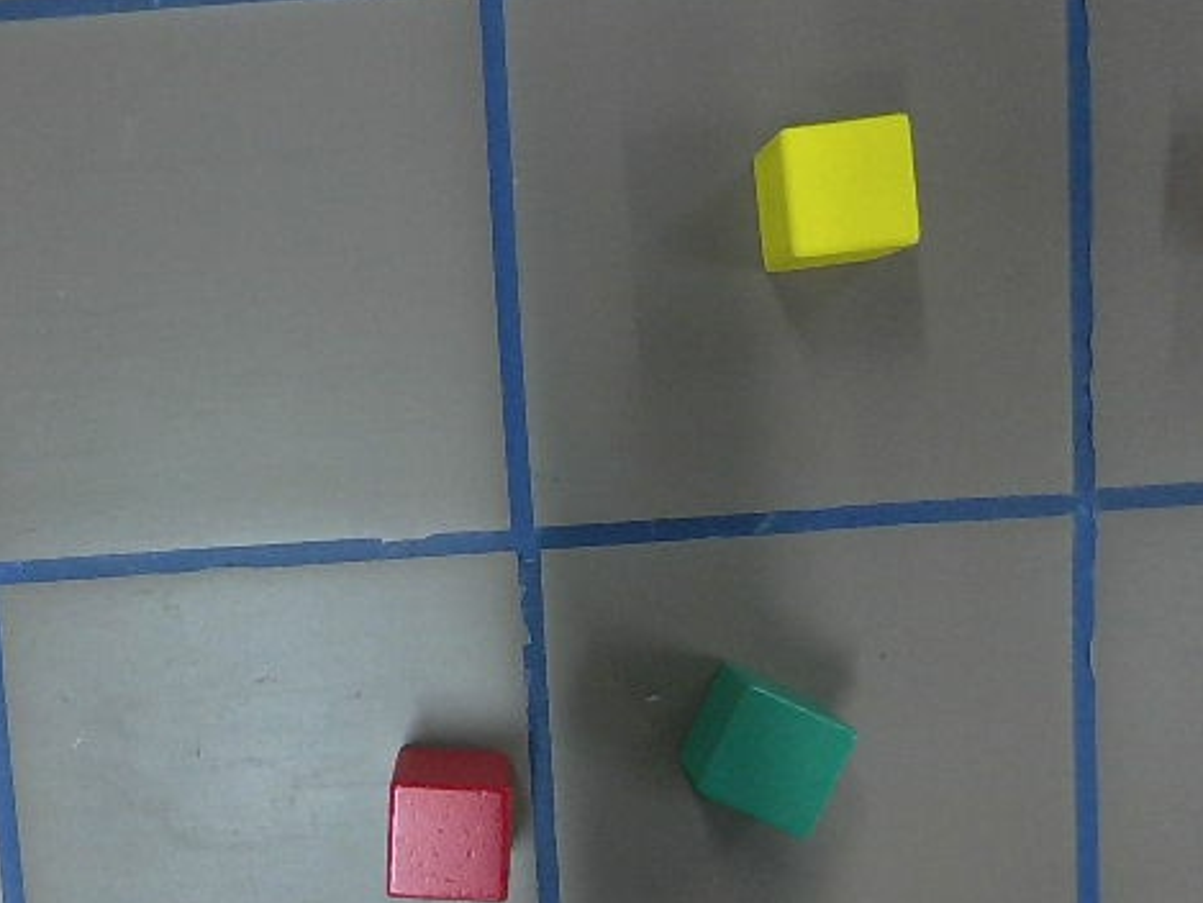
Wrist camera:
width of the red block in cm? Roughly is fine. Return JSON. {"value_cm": 5}
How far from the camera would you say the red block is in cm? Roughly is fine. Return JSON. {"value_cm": 47}
